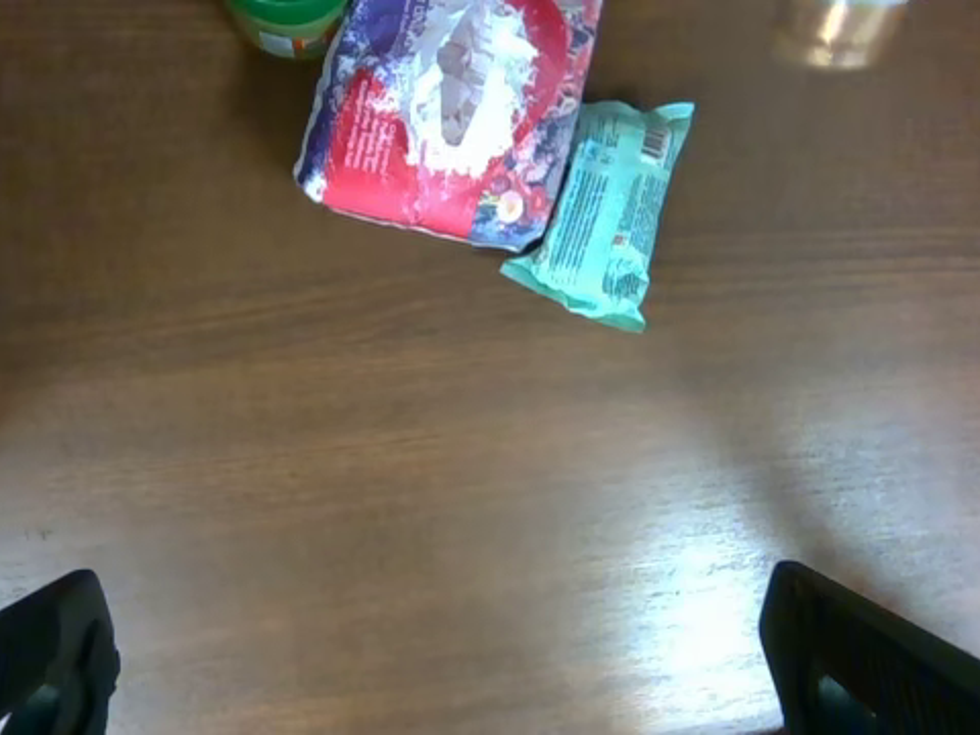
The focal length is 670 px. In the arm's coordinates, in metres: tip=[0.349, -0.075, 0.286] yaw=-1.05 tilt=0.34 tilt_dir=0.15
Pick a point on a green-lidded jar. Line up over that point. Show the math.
Green-lidded jar: at (301, 37)
Going straight down, the gripper lands at: (375, 356)
Offset right in the picture ~ -0.037 m
Offset up in the picture ~ 0.157 m
Picture right, in the arm's axes = (cos(yaw), sin(yaw)) = (cos(-1.05), sin(-1.05)) = (0.498, -0.867)
Picture up, in the arm's axes = (-sin(yaw), cos(yaw)) = (0.867, 0.498)
Move = offset right * picture right + offset up * picture up = -0.037 * (0.498, -0.867) + 0.157 * (0.867, 0.498) = (0.118, 0.110) m
Target = tip + move = (0.349, -0.075) + (0.118, 0.110) = (0.467, 0.035) m
Length of the move = sqrt(0.118**2 + 0.110**2) = 0.161 m
Already lined up (within 0.02 m)? 0.161 >= 0.02, so no
